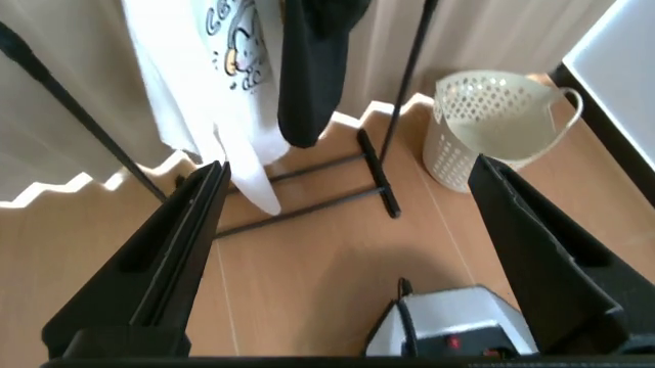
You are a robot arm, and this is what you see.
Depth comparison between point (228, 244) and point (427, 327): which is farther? point (228, 244)
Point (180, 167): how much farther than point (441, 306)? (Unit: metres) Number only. 0.476
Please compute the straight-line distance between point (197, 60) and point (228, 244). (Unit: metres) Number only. 0.916
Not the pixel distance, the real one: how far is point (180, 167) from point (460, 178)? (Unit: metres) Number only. 1.111
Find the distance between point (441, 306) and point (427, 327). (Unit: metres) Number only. 0.072
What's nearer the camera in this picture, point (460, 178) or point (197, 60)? point (197, 60)
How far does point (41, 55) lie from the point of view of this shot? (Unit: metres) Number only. 0.813
